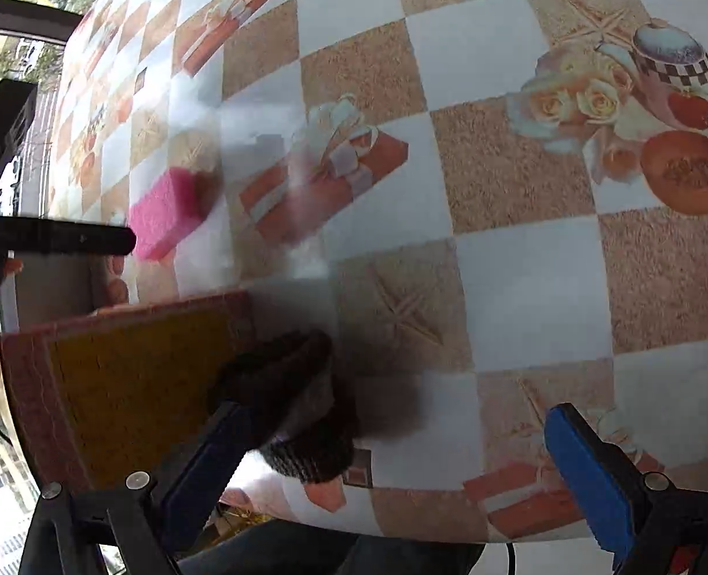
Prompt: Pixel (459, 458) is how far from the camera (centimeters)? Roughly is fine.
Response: 16 centimeters.

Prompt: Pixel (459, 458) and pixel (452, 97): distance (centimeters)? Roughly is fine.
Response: 17 centimeters.

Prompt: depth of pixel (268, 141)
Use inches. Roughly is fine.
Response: 7 inches.

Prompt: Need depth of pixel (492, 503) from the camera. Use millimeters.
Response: 150 millimeters.

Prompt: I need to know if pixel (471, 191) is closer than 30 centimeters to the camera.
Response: Yes.

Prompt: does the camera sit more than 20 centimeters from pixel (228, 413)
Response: No.

